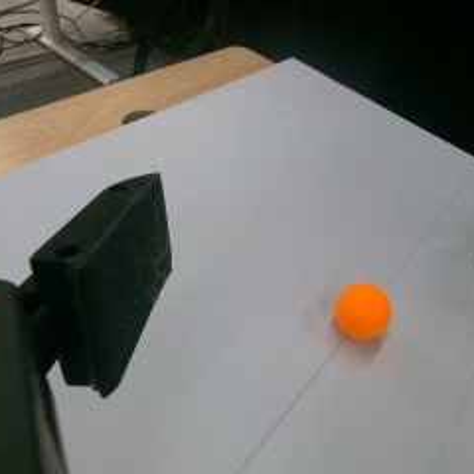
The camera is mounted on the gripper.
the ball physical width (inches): 1.6
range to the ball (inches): 11.5
